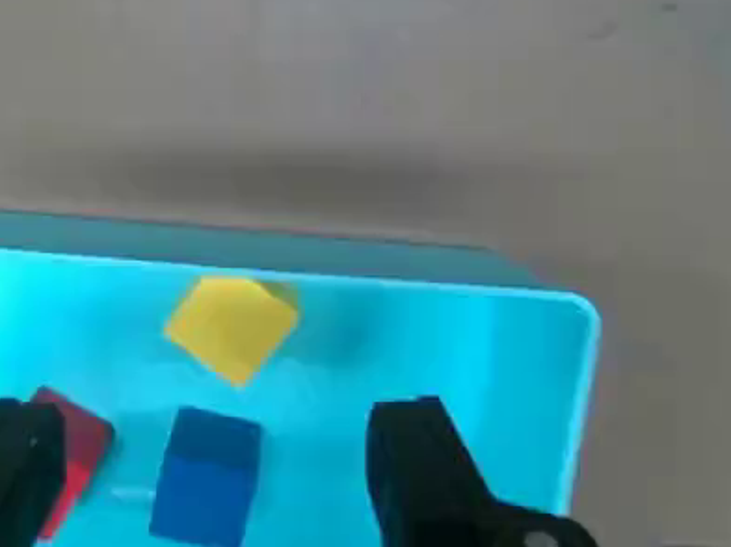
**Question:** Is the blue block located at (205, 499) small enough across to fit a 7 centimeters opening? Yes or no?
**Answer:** Yes.

